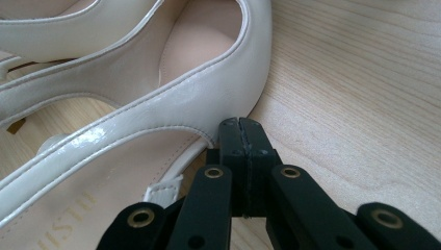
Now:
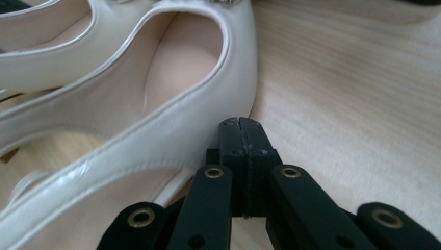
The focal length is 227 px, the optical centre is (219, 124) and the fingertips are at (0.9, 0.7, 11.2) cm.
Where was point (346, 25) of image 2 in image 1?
[340, 1]
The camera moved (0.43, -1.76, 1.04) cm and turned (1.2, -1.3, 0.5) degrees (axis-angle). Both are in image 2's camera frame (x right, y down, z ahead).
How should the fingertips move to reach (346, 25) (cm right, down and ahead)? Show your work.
In image 1: (340, 1)
Lens distortion: small
Without the rotation = (340, 1) rotated by (-1.2, 1.3, -0.5) degrees = (344, 5)
Disparity in y = 5 - 25 = -20 px
Pixels from centre = 5 - 124 = -119 px
Depth = (focal length * move down - pixels from centre * move ahead) / disparity = (227 * (-1.76) - (-119) * 1.04) / (-20) = (-399.52 - (-123.76)) / (-20) = -275.76 / (-20) = 13.8 cm
Right of the camera = (x - centre x) * depth / focal length = (346 - 219) * 13.8 / 227 = 7.7 cm
Down from the camera = (y - centre y) * depth / focal length = (25 - 124) * 13.8 / 227 = -6.0 cm
From the fingertips = (right, down, depth) - fingertips = (7.7, -6.0, 13.8) - (0.9, 0.7, 11.2) = (6.8, -6.7, 2.6) cm
If I closed now, would that point be between the fingertips? no
